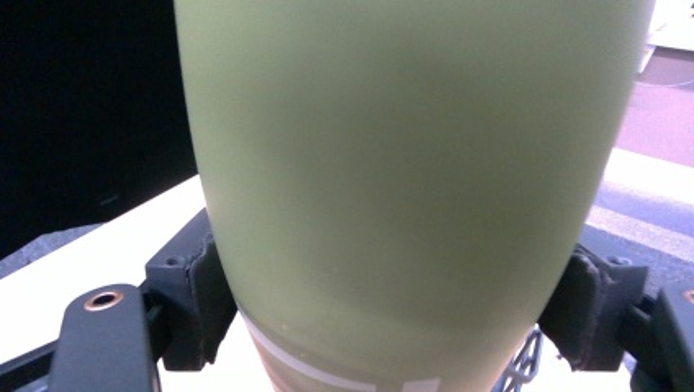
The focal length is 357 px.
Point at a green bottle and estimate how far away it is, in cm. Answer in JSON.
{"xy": [410, 164], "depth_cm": 4.2}
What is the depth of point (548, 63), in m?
0.037
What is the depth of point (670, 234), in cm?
142.3
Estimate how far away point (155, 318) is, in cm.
6.6
